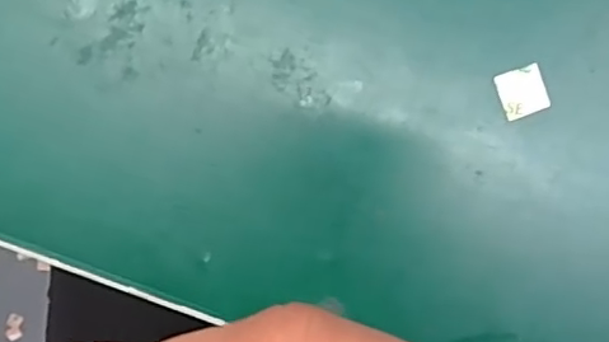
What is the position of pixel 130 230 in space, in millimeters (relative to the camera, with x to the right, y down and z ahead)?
(-54, 19, 231)

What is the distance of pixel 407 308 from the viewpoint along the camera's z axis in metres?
0.236

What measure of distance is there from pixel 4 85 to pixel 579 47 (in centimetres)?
18.4

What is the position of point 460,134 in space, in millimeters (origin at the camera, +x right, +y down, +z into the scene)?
(51, -12, 232)

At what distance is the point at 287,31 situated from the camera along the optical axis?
9.09 inches

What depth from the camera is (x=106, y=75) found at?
231mm

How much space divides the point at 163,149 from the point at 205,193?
1.9 cm

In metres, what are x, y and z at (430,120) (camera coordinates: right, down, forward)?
(0.041, -0.017, 0.232)

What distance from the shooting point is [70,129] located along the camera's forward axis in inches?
9.10

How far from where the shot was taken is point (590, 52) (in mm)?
233

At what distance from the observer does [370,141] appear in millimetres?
233

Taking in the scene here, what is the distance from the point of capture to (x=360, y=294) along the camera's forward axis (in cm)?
23.7

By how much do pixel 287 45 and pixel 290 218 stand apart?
0.056 metres

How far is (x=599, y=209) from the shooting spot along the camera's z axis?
0.234 meters

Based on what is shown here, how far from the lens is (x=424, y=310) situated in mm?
236

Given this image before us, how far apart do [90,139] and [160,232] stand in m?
0.036

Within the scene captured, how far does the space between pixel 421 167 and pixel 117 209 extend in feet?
0.317

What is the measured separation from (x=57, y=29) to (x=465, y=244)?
14.6 centimetres
